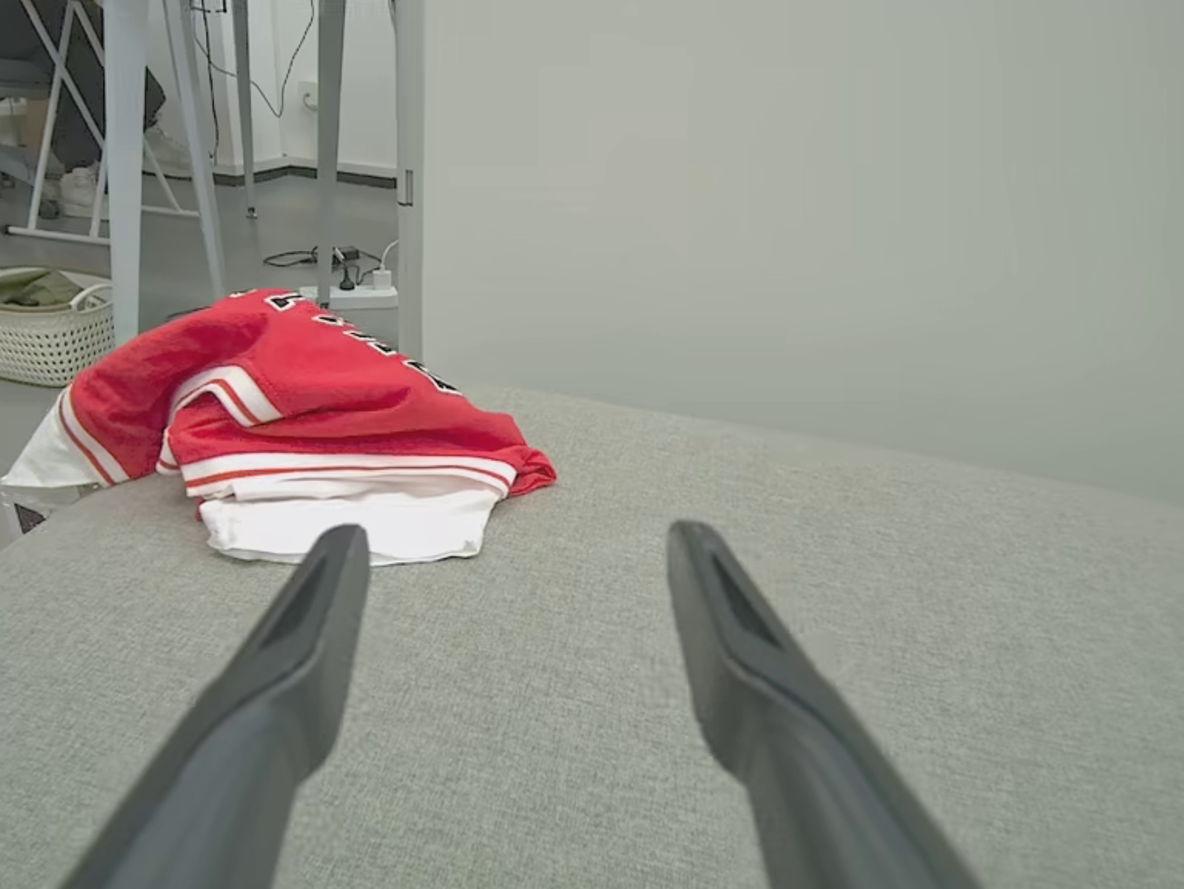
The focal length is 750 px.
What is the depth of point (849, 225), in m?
0.64
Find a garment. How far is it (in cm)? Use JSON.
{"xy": [307, 407], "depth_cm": 35.8}
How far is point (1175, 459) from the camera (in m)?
0.63
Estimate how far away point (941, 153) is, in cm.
58.8
